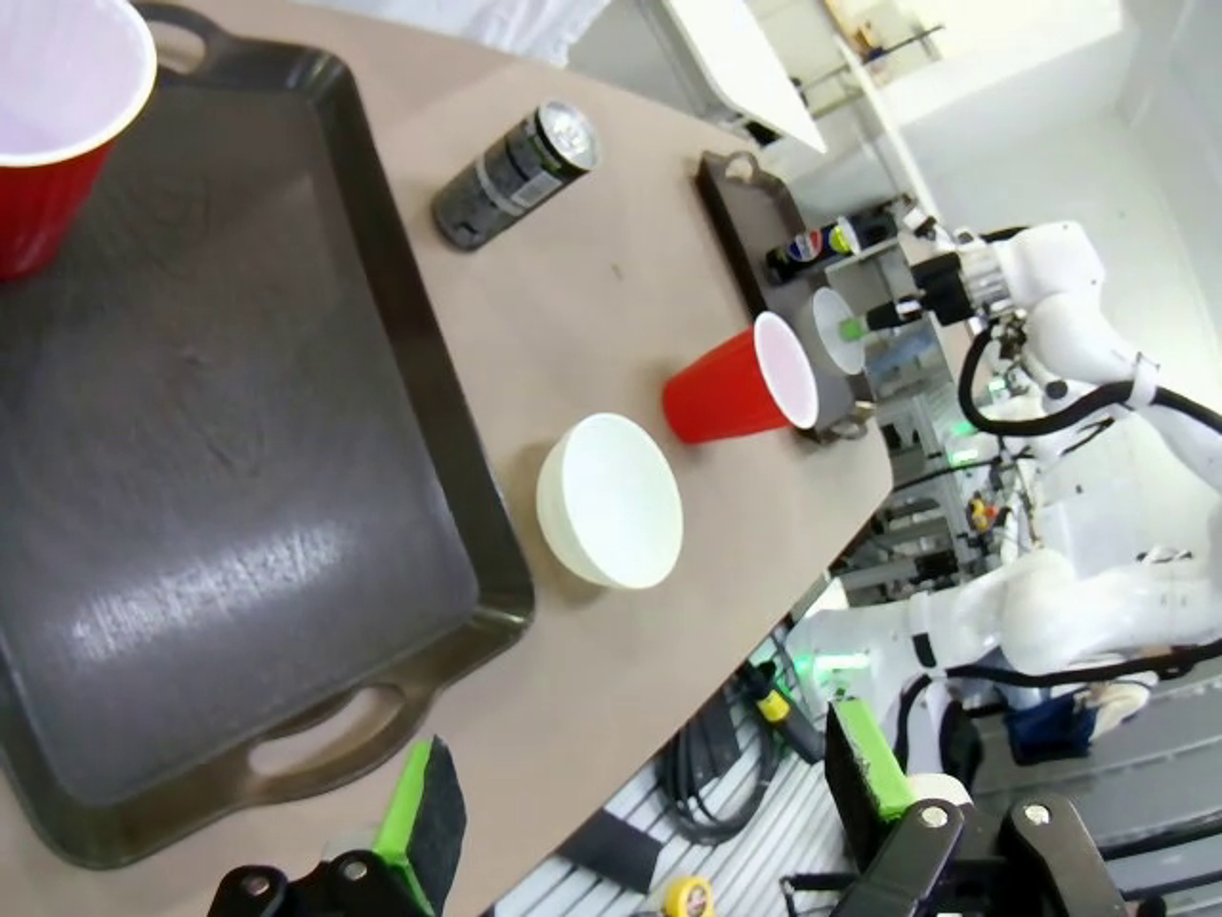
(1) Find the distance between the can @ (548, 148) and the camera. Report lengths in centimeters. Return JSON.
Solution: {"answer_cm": 37}
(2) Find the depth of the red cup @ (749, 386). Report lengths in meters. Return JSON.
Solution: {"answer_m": 0.52}
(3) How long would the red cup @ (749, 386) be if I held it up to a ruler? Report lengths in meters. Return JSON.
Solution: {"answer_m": 0.13}
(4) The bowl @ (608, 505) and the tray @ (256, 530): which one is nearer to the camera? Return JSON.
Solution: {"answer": "tray"}
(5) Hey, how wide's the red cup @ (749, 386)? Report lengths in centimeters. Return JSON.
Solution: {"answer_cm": 8}
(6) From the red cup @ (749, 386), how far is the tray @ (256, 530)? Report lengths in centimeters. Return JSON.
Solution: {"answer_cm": 37}
